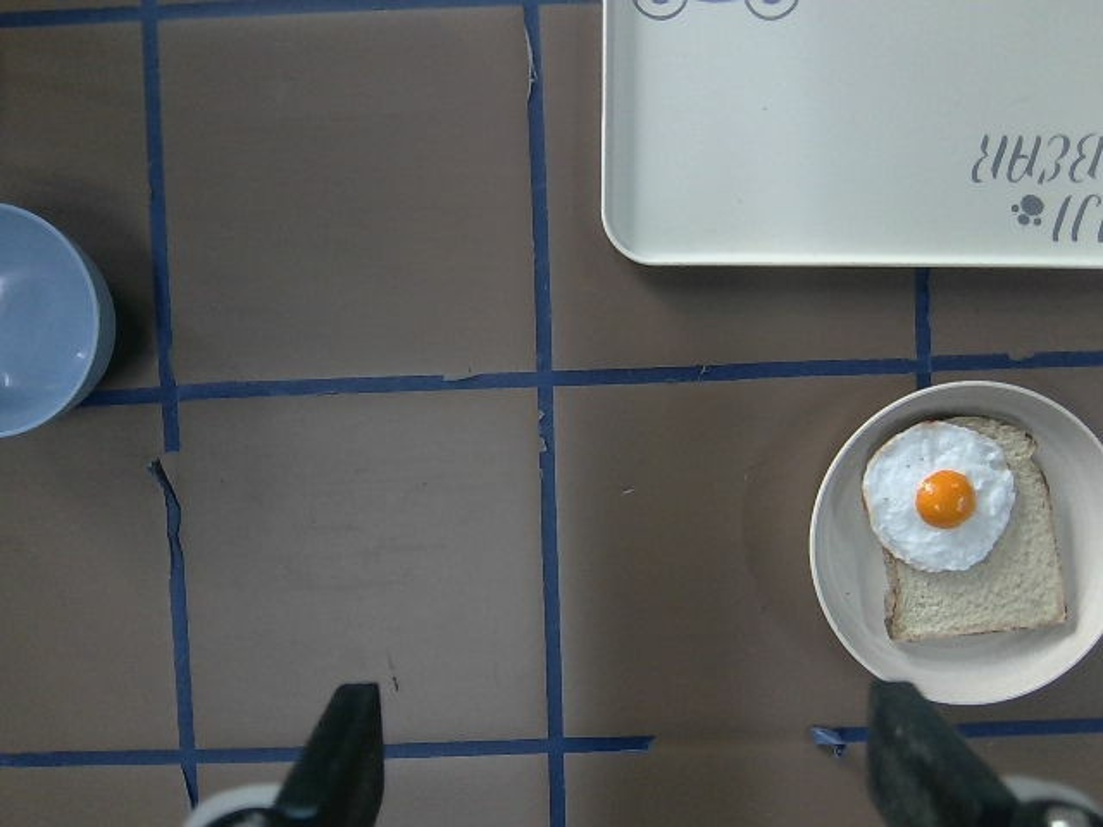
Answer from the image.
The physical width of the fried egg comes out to 3.6 inches.
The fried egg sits 18.8 inches from the camera.
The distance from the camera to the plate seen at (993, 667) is 19.8 inches.
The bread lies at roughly 19.5 inches from the camera.
